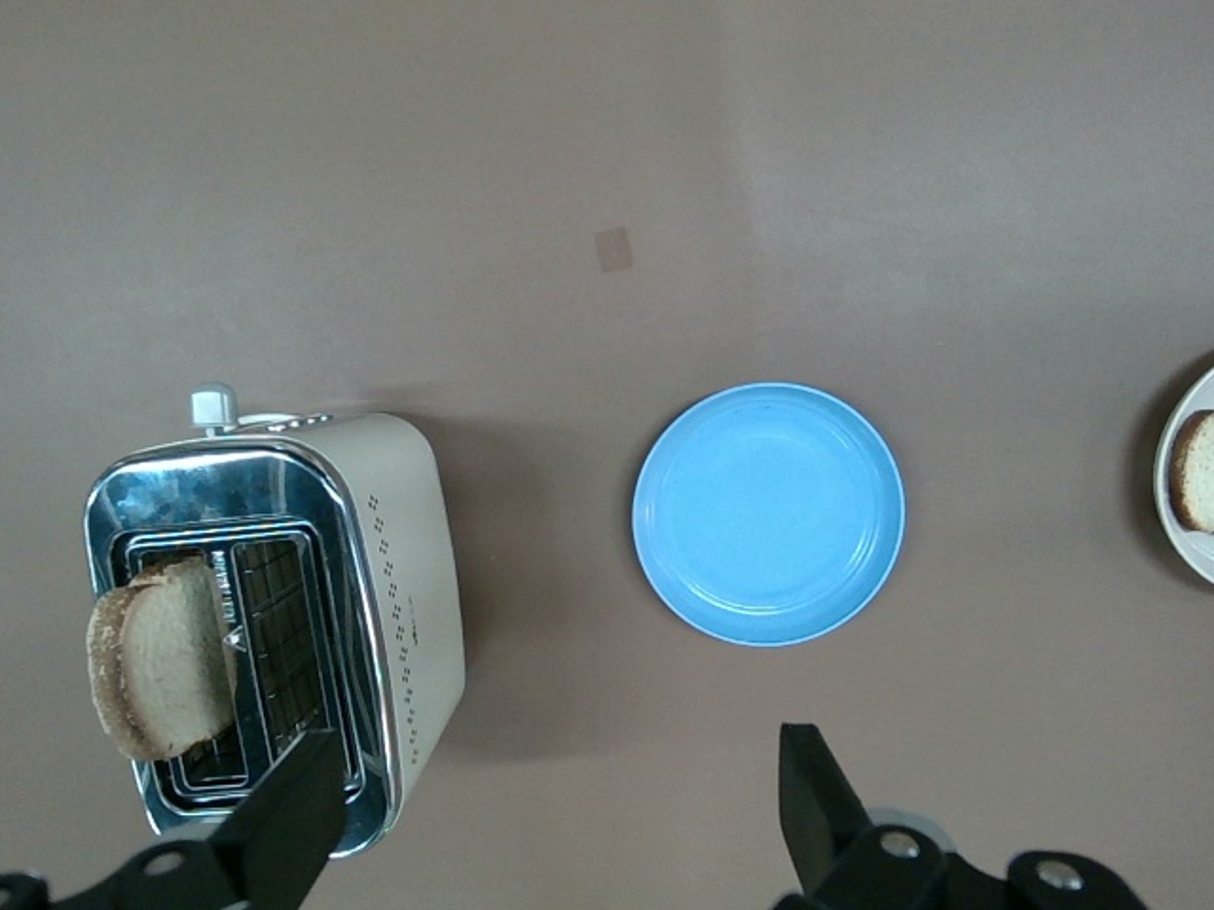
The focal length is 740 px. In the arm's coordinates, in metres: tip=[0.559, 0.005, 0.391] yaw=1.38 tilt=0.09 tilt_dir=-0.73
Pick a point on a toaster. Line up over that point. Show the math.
Toaster: at (313, 512)
Where the gripper would land: (624, 456)
Offset right in the image: about -0.157 m
Offset up in the image: about 0.001 m
Image right, in the arm's axes = (cos(yaw), sin(yaw)) = (cos(1.38), sin(1.38)) = (0.190, 0.982)
Image up, in the arm's axes = (-sin(yaw), cos(yaw)) = (-0.982, 0.190)
Move = offset right * image right + offset up * image up = -0.157 * (0.190, 0.982) + 0.001 * (-0.982, 0.190) = (-0.031, -0.154) m
Goal = tip + move = (0.559, 0.005) + (-0.031, -0.154) = (0.528, -0.149) m
Distance to move = sqrt((-0.031)^2 + (-0.154)^2) = 0.157 m
Lined up before the move (within 0.02 m)? 0.157 >= 0.02, so no
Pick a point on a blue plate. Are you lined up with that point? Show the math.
Blue plate: at (769, 507)
Where the gripper would land: (624, 456)
Offset right in the image: about 0.108 m
Offset up in the image: about -0.038 m
Image right, in the arm's axes = (cos(yaw), sin(yaw)) = (cos(1.38), sin(1.38)) = (0.190, 0.982)
Image up, in the arm's axes = (-sin(yaw), cos(yaw)) = (-0.982, 0.190)
Move = offset right * image right + offset up * image up = 0.108 * (0.190, 0.982) + (-0.038) * (-0.982, 0.190) = (0.058, 0.099) m
Goal = tip + move = (0.559, 0.005) + (0.058, 0.099) = (0.617, 0.104) m
Distance to move = sqrt(0.058^2 + 0.099^2) = 0.115 m
Lined up (within 0.02 m)? 0.115 >= 0.02, so no
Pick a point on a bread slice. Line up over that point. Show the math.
Bread slice: at (162, 668)
Where the gripper would land: (624, 456)
Offset right in the image: about -0.234 m
Offset up in the image: about -0.076 m
Image right, in the arm's axes = (cos(yaw), sin(yaw)) = (cos(1.38), sin(1.38)) = (0.190, 0.982)
Image up, in the arm's axes = (-sin(yaw), cos(yaw)) = (-0.982, 0.190)
Move = offset right * image right + offset up * image up = -0.234 * (0.190, 0.982) + (-0.076) * (-0.982, 0.190) = (0.030, -0.244) m
Goal = tip + move = (0.559, 0.005) + (0.030, -0.244) = (0.589, -0.239) m
Distance to move = sqrt(0.030^2 + (-0.244)^2) = 0.246 m
Lined up before the move (within 0.02 m)? 0.246 >= 0.02, so no
